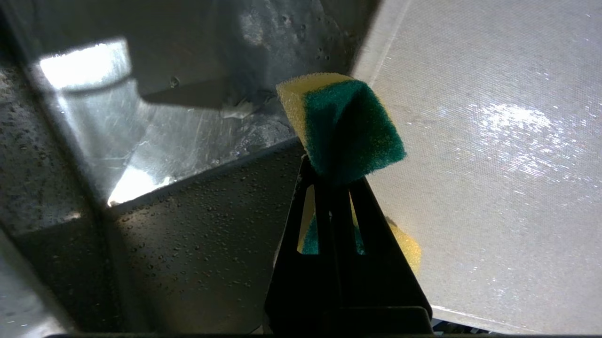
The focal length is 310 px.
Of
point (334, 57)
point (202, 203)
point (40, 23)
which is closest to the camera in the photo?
point (40, 23)

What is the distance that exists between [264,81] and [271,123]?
0.054m

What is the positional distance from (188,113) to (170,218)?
11.5 cm

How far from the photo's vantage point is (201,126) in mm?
353

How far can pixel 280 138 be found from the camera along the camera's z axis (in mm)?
420

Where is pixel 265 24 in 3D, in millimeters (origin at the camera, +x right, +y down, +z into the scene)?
(-41, -173, 356)

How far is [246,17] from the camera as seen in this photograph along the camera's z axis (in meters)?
0.341

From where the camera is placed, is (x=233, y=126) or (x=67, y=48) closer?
(x=67, y=48)

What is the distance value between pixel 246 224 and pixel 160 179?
114 millimetres

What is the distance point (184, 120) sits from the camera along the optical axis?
13.38 inches

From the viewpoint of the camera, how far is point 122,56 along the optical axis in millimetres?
285

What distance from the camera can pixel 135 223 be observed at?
317mm

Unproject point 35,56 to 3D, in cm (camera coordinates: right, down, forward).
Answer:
(-21.4, -9.5, 25.0)

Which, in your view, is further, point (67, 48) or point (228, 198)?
point (228, 198)

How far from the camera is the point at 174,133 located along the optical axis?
33.8cm

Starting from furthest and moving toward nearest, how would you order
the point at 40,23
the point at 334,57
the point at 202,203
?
1. the point at 334,57
2. the point at 202,203
3. the point at 40,23

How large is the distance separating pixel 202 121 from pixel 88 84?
0.112 meters

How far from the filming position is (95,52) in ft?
0.892

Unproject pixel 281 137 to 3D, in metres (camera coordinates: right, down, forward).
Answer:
(-0.026, -0.049, 0.421)

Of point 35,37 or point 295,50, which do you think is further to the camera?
point 295,50

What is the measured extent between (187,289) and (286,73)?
275 mm

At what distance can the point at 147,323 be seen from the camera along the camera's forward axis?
23.4cm

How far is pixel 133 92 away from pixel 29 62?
7.7 centimetres
